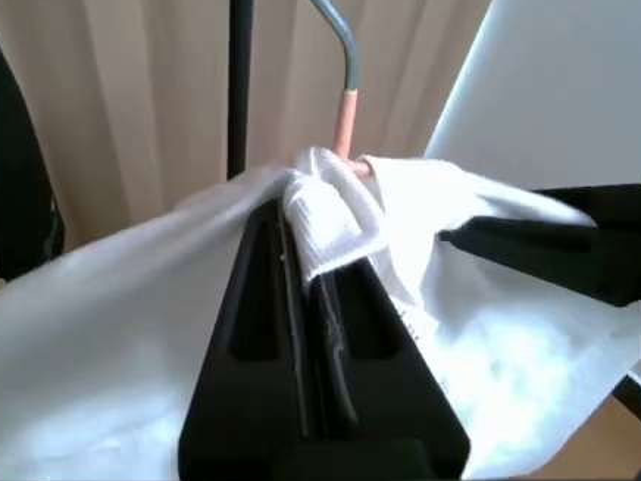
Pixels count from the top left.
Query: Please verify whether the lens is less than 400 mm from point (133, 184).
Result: No.
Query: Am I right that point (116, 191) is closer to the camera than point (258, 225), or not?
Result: No.
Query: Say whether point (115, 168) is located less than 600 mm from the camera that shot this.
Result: No.
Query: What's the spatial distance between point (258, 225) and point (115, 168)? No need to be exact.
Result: Around 813 mm.
